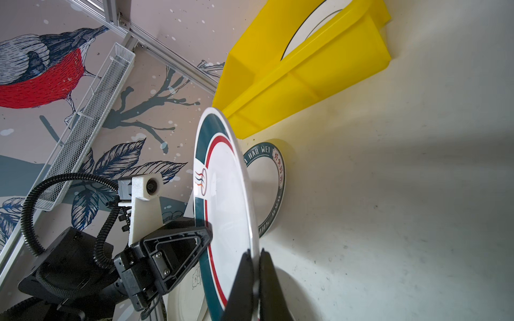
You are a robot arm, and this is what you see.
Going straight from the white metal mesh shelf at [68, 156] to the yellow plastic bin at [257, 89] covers 22.8in.
